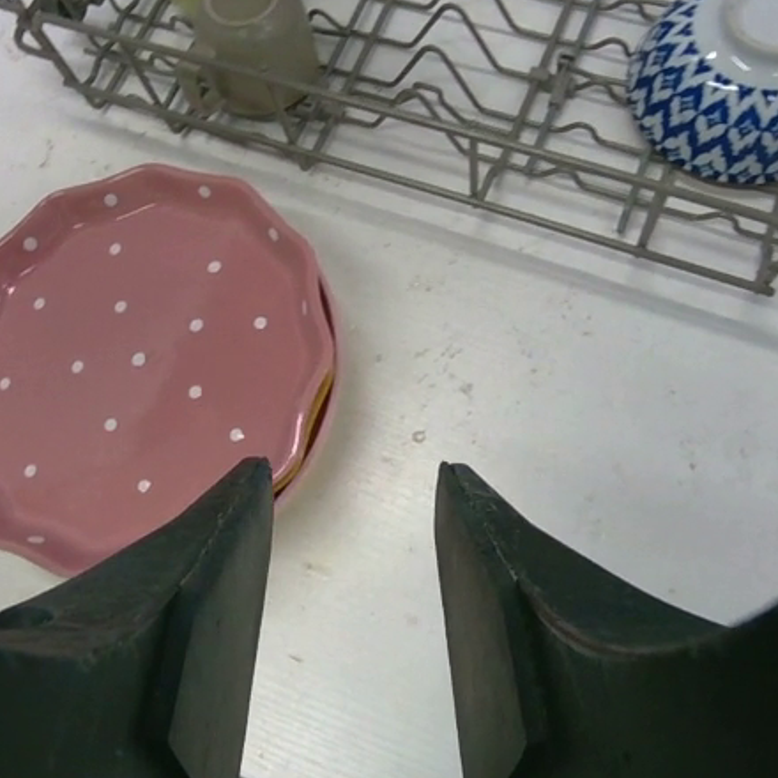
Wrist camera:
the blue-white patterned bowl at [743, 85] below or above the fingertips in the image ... above
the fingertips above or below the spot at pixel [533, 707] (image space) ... above
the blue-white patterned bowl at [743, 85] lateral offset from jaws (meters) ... right by 0.181
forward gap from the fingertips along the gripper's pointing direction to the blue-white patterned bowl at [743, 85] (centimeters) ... 25.2
